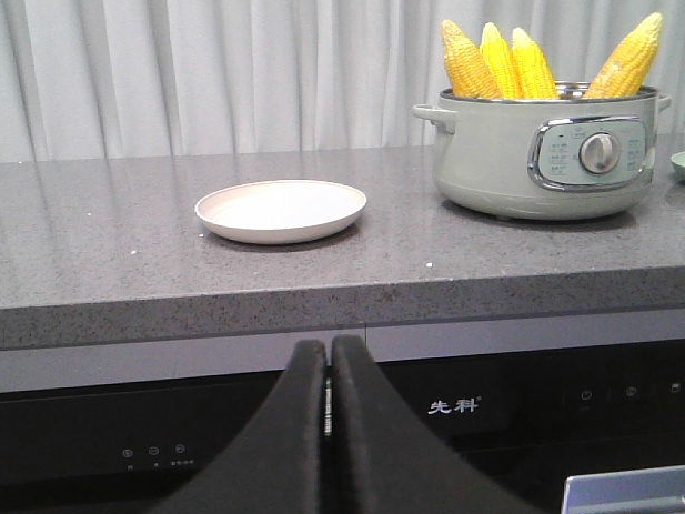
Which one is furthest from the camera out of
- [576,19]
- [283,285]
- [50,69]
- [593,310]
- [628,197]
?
[576,19]

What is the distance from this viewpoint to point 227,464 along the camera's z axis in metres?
0.07

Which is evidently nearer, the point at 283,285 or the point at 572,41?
the point at 283,285

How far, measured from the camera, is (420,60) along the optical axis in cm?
105.0

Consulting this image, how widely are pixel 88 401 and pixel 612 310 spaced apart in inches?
19.36

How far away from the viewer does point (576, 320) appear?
533 millimetres

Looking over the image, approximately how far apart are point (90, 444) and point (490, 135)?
502 mm

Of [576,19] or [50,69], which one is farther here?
[576,19]

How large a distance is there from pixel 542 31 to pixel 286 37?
1.563 ft

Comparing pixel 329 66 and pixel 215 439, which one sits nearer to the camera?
pixel 215 439

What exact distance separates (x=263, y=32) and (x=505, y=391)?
75.3cm

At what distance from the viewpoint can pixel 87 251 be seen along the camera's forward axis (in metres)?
0.57

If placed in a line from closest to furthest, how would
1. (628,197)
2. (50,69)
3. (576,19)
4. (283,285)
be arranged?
(283,285) < (628,197) < (50,69) < (576,19)

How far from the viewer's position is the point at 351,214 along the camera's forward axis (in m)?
0.58

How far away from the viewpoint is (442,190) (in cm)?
67.2

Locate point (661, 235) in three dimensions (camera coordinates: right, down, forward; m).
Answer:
(0.326, -0.022, 0.580)

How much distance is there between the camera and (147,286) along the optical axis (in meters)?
0.49

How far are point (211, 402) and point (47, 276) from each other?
194 mm

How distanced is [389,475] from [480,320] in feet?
1.54

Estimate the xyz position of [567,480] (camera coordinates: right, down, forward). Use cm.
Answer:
(24.0, 23.8, 61.0)

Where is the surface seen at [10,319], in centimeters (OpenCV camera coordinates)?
(-27.9, 5.2, 46.1)

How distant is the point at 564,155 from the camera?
55.8 centimetres

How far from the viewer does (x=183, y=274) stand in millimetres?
511
